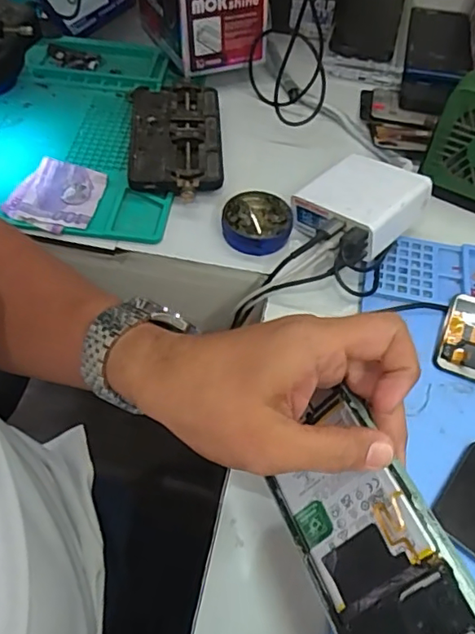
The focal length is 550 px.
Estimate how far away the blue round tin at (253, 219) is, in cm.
50.0
